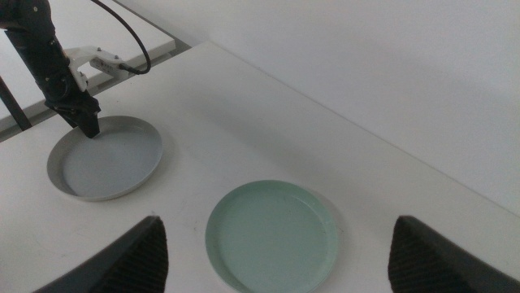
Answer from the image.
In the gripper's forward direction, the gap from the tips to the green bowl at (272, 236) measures 35.6 cm.
